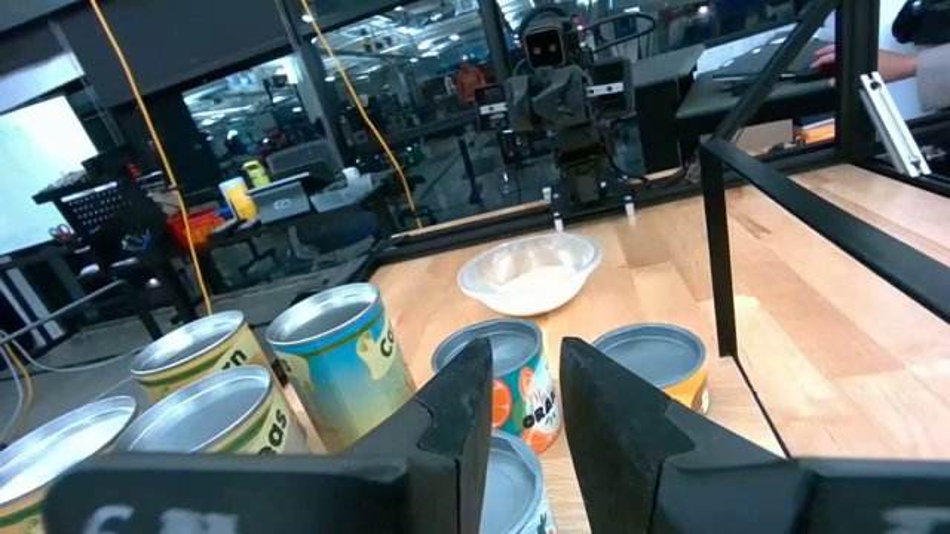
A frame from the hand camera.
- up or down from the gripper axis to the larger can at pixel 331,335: Down
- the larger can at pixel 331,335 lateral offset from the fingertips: Left by 91 mm
